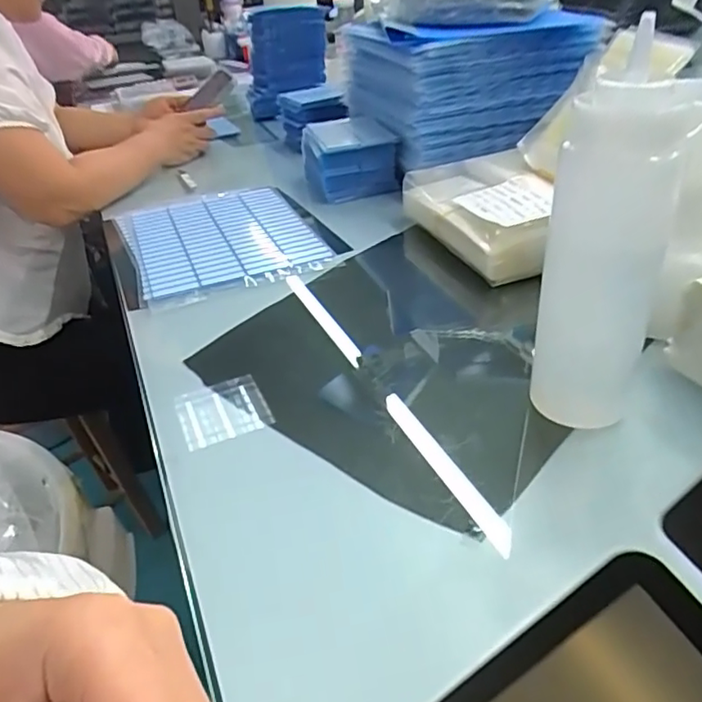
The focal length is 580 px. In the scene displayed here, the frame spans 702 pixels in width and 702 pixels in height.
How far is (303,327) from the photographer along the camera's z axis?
175.0 cm

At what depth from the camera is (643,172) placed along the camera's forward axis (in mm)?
300

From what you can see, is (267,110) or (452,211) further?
(267,110)

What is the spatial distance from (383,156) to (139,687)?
684mm

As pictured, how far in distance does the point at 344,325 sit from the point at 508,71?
3.607 ft

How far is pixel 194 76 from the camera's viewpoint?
1.50 meters

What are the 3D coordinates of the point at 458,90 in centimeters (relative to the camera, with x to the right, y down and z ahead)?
(12.3, -29.8, 66.5)

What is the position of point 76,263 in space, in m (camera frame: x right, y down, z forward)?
(-0.458, -0.147, 0.969)

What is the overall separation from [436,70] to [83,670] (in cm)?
65.1

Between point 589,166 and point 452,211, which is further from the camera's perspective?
point 452,211

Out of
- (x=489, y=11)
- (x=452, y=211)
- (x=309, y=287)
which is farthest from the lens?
(x=309, y=287)

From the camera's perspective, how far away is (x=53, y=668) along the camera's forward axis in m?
0.14

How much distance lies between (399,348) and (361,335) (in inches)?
4.81

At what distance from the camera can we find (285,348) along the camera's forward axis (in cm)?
186.2

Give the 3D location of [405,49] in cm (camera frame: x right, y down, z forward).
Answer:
(6.0, -33.0, 63.6)

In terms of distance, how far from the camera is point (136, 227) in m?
0.78

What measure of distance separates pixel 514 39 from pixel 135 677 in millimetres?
700

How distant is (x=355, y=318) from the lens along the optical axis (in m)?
1.68

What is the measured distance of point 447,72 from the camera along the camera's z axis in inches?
25.37

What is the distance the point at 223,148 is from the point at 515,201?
26.54 inches

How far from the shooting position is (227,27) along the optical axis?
1794mm

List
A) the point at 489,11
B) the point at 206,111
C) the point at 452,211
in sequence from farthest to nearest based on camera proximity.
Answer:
the point at 206,111
the point at 489,11
the point at 452,211

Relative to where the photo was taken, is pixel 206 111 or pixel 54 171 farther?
pixel 206 111
